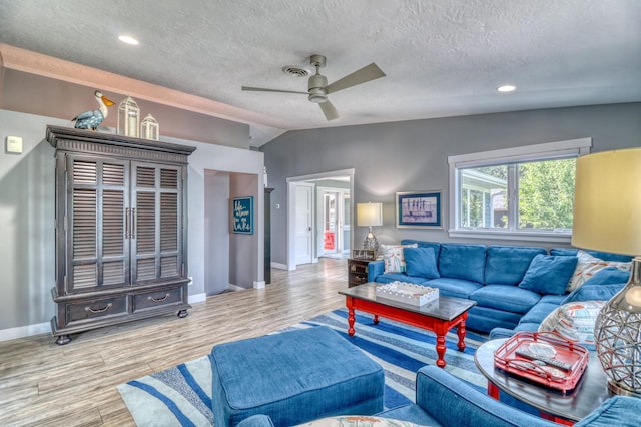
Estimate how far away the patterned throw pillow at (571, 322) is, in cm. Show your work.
Edge pixels: (537, 331), (605, 301)
Real span ≈ 40.2 cm
Span in the image = √((605 − 537)² + (331 − 301)²) = 74 px
Focal length ≈ 300 px
Depth = focal length × real span / span in the image = 300 × 40.2 / 74 = 163.0 cm
